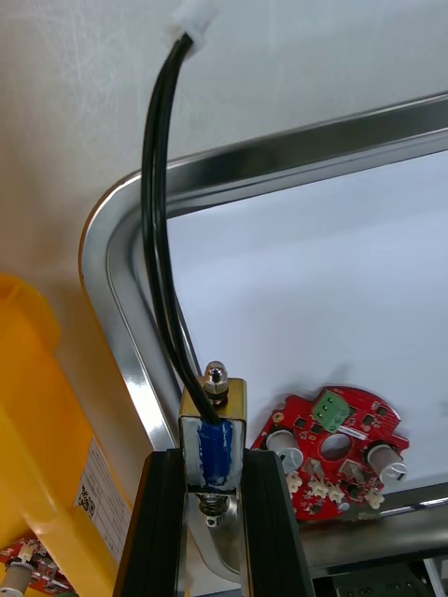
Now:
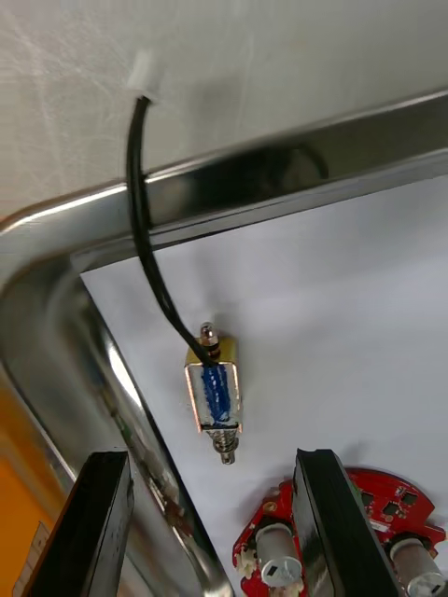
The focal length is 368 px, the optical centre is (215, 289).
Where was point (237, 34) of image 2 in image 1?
[272, 62]
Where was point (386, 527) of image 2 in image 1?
[365, 436]
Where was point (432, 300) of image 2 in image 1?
[397, 250]
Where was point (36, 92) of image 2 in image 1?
[135, 94]
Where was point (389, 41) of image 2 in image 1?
[368, 71]
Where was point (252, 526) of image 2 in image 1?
[264, 433]
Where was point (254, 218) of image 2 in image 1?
[277, 186]
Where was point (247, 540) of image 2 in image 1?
[260, 444]
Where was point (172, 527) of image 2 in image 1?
hidden
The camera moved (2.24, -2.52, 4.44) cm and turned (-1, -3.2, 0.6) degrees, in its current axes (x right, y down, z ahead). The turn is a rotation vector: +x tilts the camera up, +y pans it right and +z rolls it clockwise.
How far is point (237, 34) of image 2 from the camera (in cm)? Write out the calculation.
In image 1: (272, 62)
Lens distortion: small
Corrected for the turn = (272, 62) rotated by (1, 3.2, -0.6) degrees = (292, 50)
Parallax in x = 292 - 237 = 55 px
Pixels from centre = 292 - 215 = 77 px
Depth = (focal length × move right - pixels from centre × move ahead) / parallax = (368 × 2.24 - 77 × 4.44) / 55 = (824.32 - 341.88) / 55 = 482.44 / 55 = 8.8 cm
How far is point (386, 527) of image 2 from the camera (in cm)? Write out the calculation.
In image 1: (365, 436)
Lens distortion: small
Corrected for the turn = (365, 436) rotated by (1, 3.2, -0.6) degrees = (390, 430)
Parallax in y = 430 - 527 = -97 px
Pixels from centre = 430 - 289 = 141 px
Depth = (focal length × move down - pixels from centre × move ahead) / parallax = (368 × (-2.52) - 141 × 4.44) / (-97) = (-927.36 - 626.04) / (-97) = -1553.4 / (-97) = 16.0 cm
